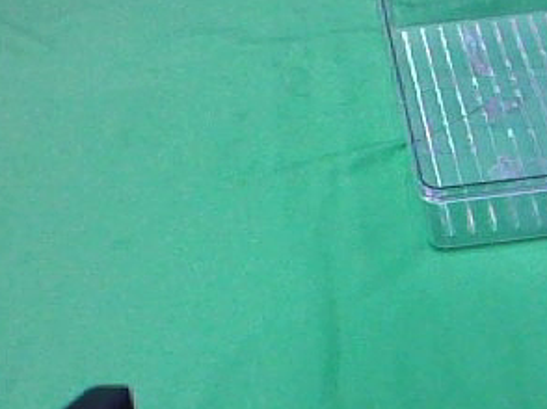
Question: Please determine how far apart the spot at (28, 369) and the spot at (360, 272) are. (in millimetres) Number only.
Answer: 157

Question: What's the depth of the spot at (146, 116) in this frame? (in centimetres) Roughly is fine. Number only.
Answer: 53

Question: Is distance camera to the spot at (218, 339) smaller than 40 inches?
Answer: Yes

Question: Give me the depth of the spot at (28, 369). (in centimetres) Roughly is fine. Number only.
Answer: 43

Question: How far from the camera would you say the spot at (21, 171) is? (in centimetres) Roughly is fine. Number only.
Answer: 51

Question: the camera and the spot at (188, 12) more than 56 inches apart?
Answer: No

